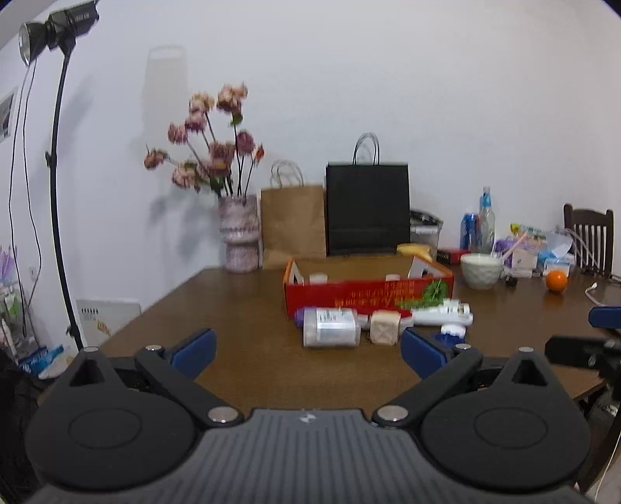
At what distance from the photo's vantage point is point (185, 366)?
0.345 ft

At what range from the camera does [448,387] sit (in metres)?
0.069

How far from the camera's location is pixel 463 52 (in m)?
0.823

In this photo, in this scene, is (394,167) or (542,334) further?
(394,167)

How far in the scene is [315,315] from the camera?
43.7 centimetres

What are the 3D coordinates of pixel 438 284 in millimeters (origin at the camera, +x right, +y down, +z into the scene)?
(251, 51, 521)

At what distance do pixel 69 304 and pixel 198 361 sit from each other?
3.155 ft

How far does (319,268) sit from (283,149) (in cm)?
45.4

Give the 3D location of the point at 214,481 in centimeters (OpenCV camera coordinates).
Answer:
(-1.7, 4.0, 3.8)

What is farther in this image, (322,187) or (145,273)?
(145,273)

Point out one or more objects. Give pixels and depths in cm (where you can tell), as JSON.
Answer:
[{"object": "black bag", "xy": [367, 209], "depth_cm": 86.1}, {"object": "beige cube", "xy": [385, 328], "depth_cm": 41.9}, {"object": "red cardboard box", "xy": [369, 297], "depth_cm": 52.5}, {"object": "white tube", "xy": [443, 314], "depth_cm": 45.9}, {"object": "brown paper bag", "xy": [293, 224], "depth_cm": 92.0}, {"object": "light stand", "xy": [53, 174]}]

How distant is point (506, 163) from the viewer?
910mm

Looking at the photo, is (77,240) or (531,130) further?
(77,240)

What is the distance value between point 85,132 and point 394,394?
1.451 meters

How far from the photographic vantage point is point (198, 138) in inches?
36.28

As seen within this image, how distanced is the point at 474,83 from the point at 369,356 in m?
1.101

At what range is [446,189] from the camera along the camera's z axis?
3.105 ft

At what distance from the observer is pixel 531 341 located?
14.12 inches
